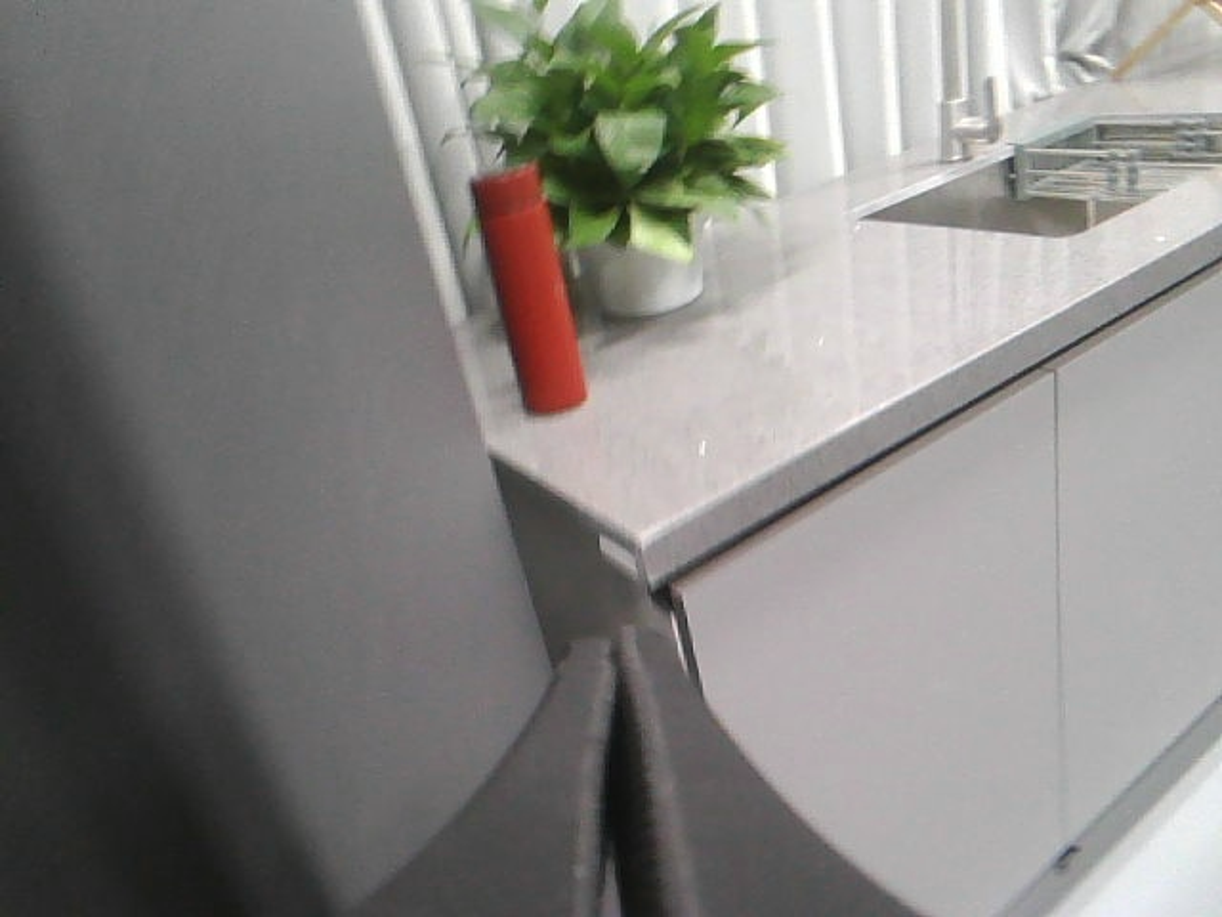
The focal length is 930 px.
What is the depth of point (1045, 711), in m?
1.117
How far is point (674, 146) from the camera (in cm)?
102.3
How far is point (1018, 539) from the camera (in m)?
1.019
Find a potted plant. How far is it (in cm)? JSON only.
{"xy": [621, 134], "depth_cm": 97.6}
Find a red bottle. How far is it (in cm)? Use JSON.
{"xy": [529, 287], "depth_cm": 92.4}
